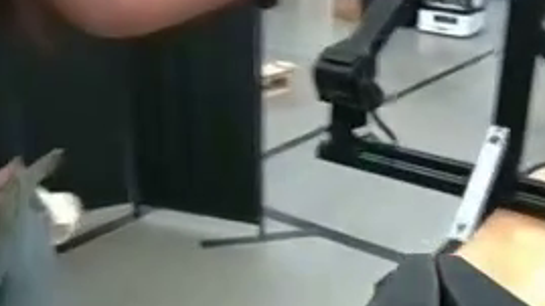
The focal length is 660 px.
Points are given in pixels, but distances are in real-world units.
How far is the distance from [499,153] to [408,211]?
82.72 inches

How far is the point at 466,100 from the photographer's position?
13.775 feet

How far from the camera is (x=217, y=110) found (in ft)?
8.227

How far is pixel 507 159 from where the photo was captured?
798 millimetres

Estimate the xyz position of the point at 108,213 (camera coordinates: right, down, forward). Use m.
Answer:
(-0.678, 0.259, 2.884)

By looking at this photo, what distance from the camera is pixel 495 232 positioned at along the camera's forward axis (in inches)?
29.99

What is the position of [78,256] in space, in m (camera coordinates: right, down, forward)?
(-0.718, 0.390, 2.576)

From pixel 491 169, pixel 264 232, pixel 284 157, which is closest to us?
pixel 491 169

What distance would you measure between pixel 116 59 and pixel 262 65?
587mm

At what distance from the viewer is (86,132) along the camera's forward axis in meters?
2.623

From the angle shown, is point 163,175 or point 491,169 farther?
point 163,175

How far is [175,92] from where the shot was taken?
2.568 m

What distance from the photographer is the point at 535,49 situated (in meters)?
0.735

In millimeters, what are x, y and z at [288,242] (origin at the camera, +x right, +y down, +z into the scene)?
(72, 353, 2601)

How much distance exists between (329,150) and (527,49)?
339 millimetres

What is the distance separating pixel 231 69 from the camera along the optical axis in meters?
2.410

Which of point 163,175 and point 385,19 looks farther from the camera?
point 163,175

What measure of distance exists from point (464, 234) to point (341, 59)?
295 millimetres

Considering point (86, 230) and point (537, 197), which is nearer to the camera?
point (537, 197)

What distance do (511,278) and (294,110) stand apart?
349.7 centimetres

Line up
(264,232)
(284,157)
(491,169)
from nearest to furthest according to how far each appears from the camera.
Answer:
(491,169)
(264,232)
(284,157)

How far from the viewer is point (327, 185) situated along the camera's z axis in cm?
310.6

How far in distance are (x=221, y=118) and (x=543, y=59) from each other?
182.0 centimetres
